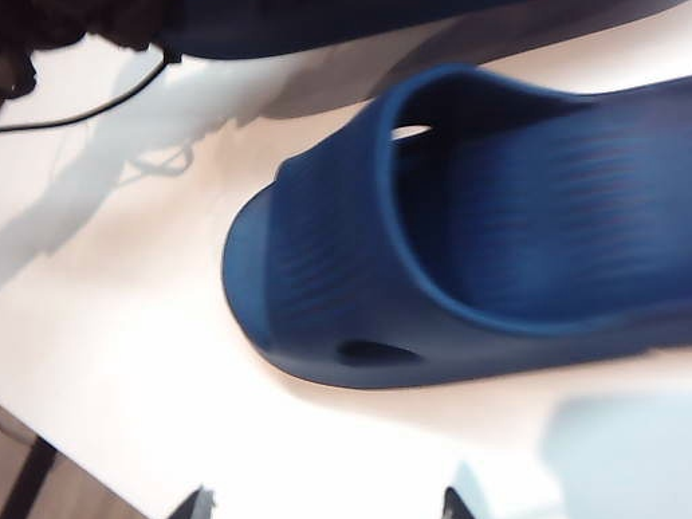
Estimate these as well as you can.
Query: Tell me whether the spot at x=398, y=59 is closer to the camera than the spot at x=145, y=254.
Result: yes
Query: Along the viewing direction, how far away is the spot at x=633, y=396? No need to be exact.
Result: 201 millimetres
Query: Depth reading at the spot at x=562, y=342? No need to be exact.
Result: 194 millimetres
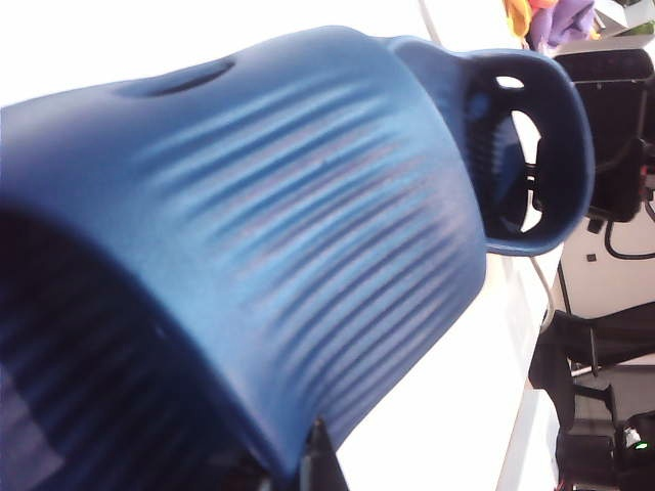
Query: Tell me whether the spot at x=227, y=34 is closer to the camera than the spot at x=622, y=402.
Result: yes
Query: Along the viewing direction, how far away is the spot at x=607, y=130? No need to be exact.
Result: 333 millimetres
Query: Depth reading at the spot at x=236, y=45? No need to be exact.
Result: 185 millimetres
